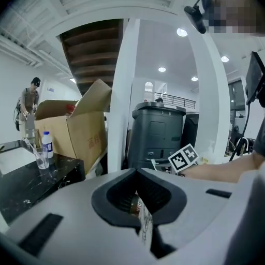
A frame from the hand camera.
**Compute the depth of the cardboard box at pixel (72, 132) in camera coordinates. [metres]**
Its depth is about 0.423m.

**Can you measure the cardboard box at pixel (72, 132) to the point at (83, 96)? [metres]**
About 0.237m.

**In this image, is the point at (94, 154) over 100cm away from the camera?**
No

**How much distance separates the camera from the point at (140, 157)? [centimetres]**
That's 77.2cm.

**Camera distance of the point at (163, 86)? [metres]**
4.585m or so.

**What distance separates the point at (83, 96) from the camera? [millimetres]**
Looks like 339mm.

